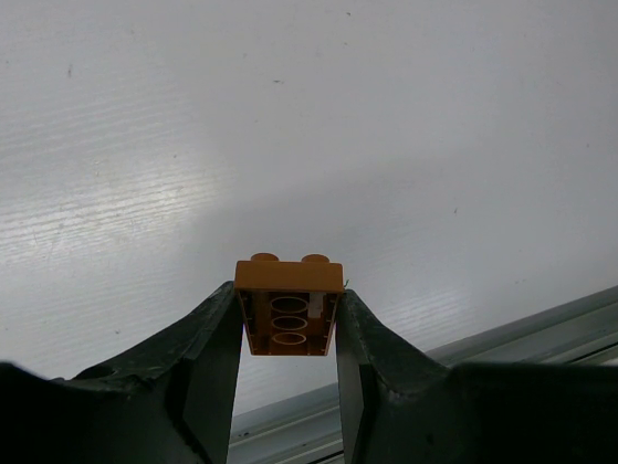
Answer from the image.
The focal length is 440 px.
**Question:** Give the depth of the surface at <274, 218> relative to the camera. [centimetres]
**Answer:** 33.0 centimetres

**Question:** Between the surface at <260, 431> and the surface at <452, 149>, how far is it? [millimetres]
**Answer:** 278 millimetres

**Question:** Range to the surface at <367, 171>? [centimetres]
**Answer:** 34.6 centimetres

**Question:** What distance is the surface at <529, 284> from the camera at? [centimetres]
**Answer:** 38.5 centimetres

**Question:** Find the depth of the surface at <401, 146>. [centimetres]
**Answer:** 35.1 centimetres

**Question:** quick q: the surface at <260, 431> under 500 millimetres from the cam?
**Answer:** Yes

